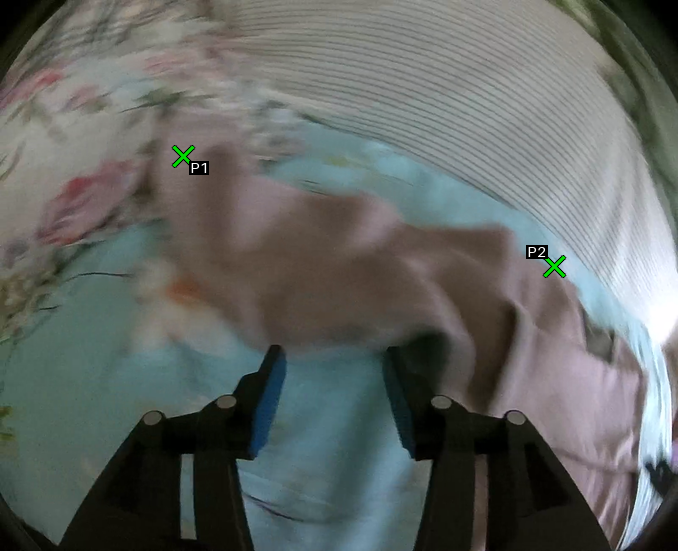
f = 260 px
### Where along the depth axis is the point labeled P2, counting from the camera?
Close to 10.5 inches.

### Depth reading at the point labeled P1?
About 7.8 inches from the camera.

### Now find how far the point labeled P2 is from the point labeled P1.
About 18.3 inches, straight-line.

